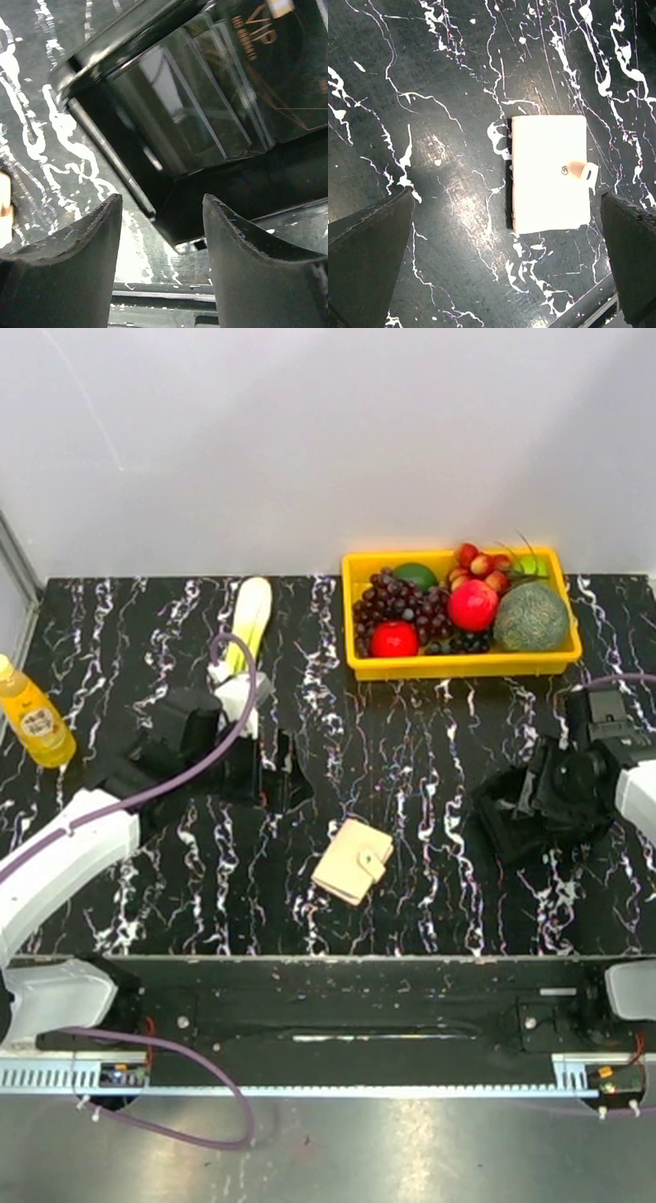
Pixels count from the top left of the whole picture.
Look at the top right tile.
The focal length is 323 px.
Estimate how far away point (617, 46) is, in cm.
34.1
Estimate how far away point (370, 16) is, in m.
0.25
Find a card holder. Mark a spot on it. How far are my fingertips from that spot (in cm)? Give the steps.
Where the fingertips would meet: pixel (504, 198), depth ≈ 14.9 cm
Card holder: pixel (551, 172), depth ≈ 29.5 cm
Forward = object depth - fingertip depth = 29.5 - 14.9 = 14.6 cm
Right of the fingertips ≈ 4.1 cm
Down from the fingertips ≈ -0.5 cm
Distance = √(forward² + right² + down²) = √(14.6² + 4.1² + (-0.5)²) = 15.2 cm
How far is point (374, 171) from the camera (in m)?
0.25
